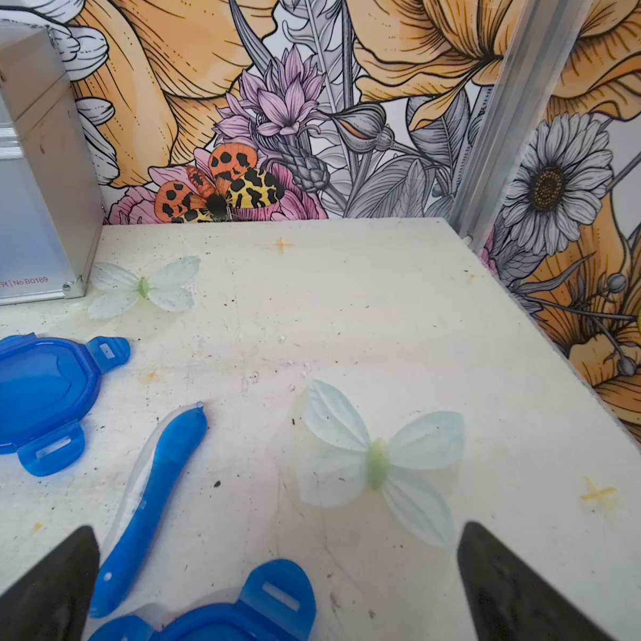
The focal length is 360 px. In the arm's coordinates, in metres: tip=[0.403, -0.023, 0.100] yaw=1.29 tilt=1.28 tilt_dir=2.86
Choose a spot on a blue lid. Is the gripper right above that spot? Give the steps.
Blue lid: pixel (16, 404)
Spot straight below the gripper: (276, 623)
Offset right in the image: about -0.167 m
Offset up in the image: about 0.104 m
Image right, in the arm's axes = (cos(yaw), sin(yaw)) = (cos(1.29), sin(1.29)) = (0.277, 0.961)
Image up, in the arm's axes = (-sin(yaw), cos(yaw)) = (-0.961, 0.277)
Move = offset right * image right + offset up * image up = -0.167 * (0.277, 0.961) + 0.104 * (-0.961, 0.277) = (-0.146, -0.132) m
New position = tip + move = (0.403, -0.023) + (-0.146, -0.132) = (0.257, -0.155) m
Length of the move = sqrt((-0.146)^2 + (-0.132)^2) = 0.197 m
Lined up (within 0.02 m)? 0.197 >= 0.02, so no
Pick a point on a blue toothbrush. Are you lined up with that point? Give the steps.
Blue toothbrush: pixel (184, 432)
Spot straight below the gripper: (276, 623)
Offset right in the image: about -0.057 m
Offset up in the image: about 0.085 m
Image right, in the arm's axes = (cos(yaw), sin(yaw)) = (cos(1.29), sin(1.29)) = (0.277, 0.961)
Image up, in the arm's axes = (-sin(yaw), cos(yaw)) = (-0.961, 0.277)
Move = offset right * image right + offset up * image up = -0.057 * (0.277, 0.961) + 0.085 * (-0.961, 0.277) = (-0.097, -0.031) m
New position = tip + move = (0.403, -0.023) + (-0.097, -0.031) = (0.306, -0.054) m
Length of the move = sqrt((-0.097)^2 + (-0.031)^2) = 0.102 m
Lined up (within 0.02 m)? 0.102 >= 0.02, so no
